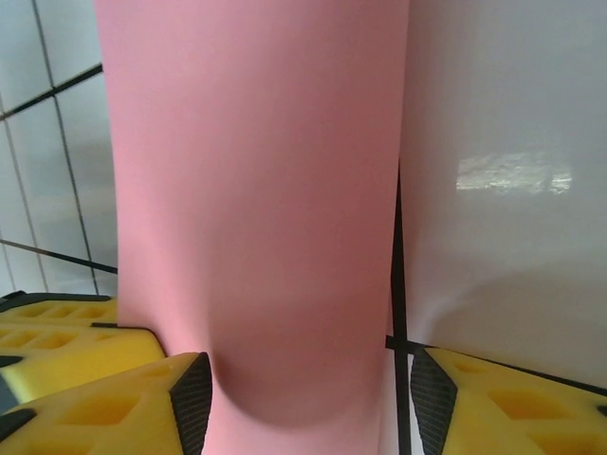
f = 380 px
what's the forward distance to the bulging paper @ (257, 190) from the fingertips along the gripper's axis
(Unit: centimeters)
2.5
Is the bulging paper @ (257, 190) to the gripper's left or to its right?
left
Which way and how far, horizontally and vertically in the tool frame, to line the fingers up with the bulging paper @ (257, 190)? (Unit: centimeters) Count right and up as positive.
-1.4, 3.8
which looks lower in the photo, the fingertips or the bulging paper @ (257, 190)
the fingertips
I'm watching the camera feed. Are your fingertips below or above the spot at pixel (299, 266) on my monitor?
below
